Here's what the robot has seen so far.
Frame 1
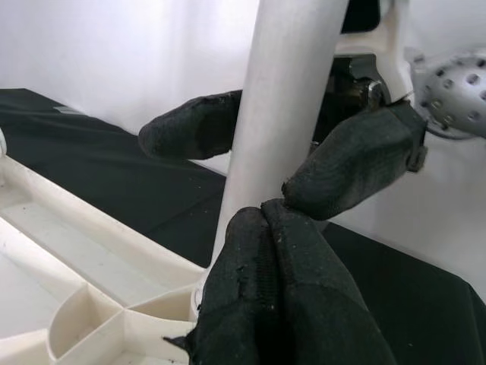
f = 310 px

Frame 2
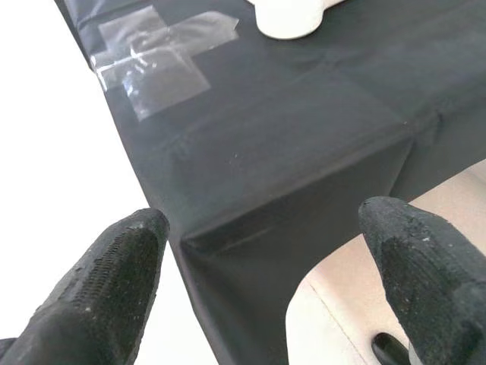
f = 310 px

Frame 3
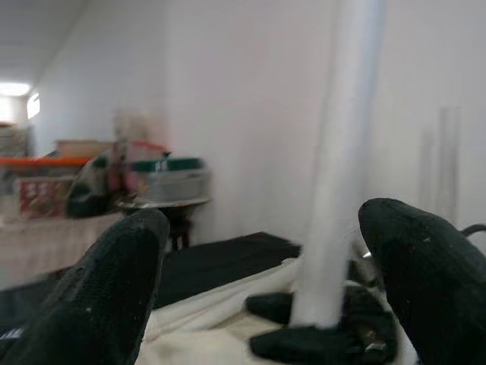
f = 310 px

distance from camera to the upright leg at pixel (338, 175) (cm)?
23.3 centimeters
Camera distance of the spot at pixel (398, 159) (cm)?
80.0 centimeters
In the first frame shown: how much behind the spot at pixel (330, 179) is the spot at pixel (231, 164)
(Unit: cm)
5.8 centimeters
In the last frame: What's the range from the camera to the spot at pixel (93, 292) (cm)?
6.2 centimeters
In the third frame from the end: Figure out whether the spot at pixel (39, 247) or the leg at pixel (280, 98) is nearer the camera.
the leg at pixel (280, 98)
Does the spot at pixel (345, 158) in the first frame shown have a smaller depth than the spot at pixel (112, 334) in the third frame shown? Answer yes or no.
no
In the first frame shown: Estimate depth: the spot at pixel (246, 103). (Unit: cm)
13.2 centimeters
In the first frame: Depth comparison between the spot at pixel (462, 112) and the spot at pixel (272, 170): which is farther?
the spot at pixel (462, 112)
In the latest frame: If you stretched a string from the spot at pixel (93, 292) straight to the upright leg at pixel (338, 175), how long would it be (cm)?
20.2 centimeters
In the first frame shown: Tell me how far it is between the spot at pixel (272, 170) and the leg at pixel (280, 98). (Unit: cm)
3.1 centimeters
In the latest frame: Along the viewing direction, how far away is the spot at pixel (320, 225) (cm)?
24.1 centimeters
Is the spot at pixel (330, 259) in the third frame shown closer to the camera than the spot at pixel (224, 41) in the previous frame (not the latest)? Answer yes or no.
yes
